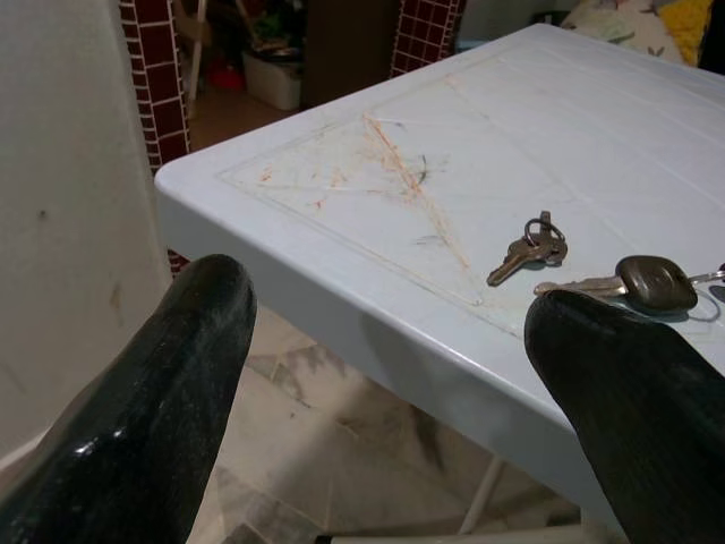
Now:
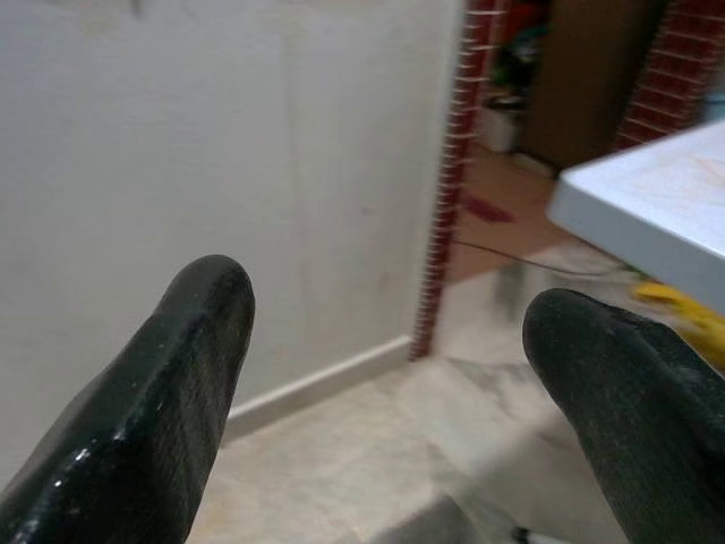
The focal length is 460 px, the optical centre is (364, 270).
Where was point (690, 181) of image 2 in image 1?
[347, 156]
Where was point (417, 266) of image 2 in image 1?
[161, 268]
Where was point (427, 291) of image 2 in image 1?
hidden
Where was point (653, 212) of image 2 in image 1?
[262, 220]
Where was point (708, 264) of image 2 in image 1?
[322, 299]
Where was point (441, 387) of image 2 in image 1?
hidden
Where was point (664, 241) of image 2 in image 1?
[271, 267]
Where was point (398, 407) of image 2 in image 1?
hidden
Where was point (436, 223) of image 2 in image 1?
hidden
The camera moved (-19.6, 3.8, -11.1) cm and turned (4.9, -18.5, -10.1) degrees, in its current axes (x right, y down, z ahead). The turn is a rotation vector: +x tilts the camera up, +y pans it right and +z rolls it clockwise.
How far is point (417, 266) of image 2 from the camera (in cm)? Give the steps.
Same point in image 1: (161, 268)
Lens distortion: small
Corrected for the turn = (161, 268) rotated by (-4.9, 18.5, 10.1) degrees = (320, 286)
Disparity in x = 320 - 417 = -97 px
Pixels from centre = 320 - 364 = -44 px
Depth = (focal length × move right - pixels from centre × move ahead) / disparity = (460 × (-19.6) - (-44) × (-11.1)) / (-97) = (-9016 - 488.4) / (-97) = -9504.4 / (-97) = 98.0 cm
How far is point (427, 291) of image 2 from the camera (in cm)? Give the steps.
Same point in image 1: hidden, so can't triangulate
Depth by eye ≈ 100.7 cm
